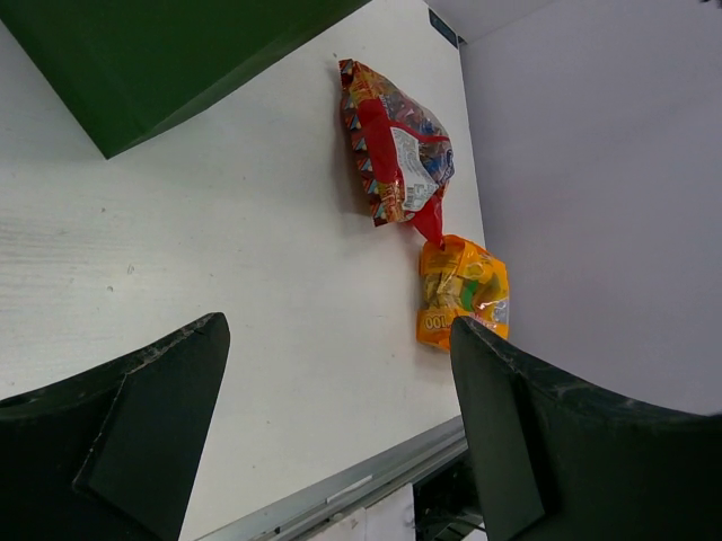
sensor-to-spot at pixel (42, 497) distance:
7 centimeters
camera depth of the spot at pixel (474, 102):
90 centimeters
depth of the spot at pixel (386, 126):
50 centimeters
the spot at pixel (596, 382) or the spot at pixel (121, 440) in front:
the spot at pixel (121, 440)
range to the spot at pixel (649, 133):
71 centimeters
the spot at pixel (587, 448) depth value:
6 centimeters
